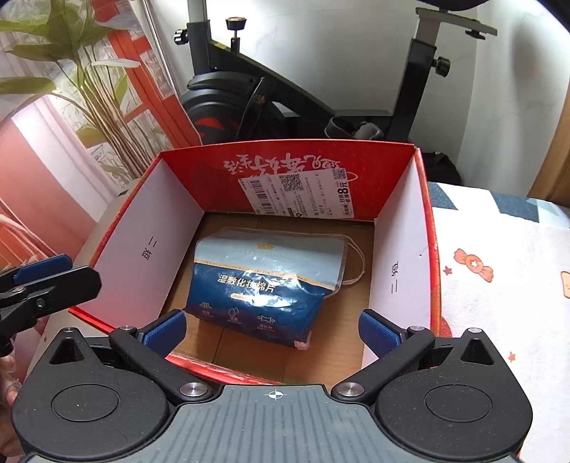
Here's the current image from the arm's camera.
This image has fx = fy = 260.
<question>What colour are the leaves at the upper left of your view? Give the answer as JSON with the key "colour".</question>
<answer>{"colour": "green"}</answer>
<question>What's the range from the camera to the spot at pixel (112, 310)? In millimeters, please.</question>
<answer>approx. 247 millimeters</answer>
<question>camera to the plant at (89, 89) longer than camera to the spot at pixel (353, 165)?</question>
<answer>yes</answer>
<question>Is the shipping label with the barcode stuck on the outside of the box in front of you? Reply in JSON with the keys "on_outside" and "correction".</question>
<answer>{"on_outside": false, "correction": "The label is stuck on the inside of the box's far wall."}</answer>
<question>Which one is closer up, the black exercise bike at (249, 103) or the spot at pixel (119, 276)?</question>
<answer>the spot at pixel (119, 276)</answer>
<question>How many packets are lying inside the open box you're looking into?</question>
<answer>There is one packet in the box.</answer>
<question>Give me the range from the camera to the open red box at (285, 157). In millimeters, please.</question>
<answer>approx. 271 millimeters</answer>
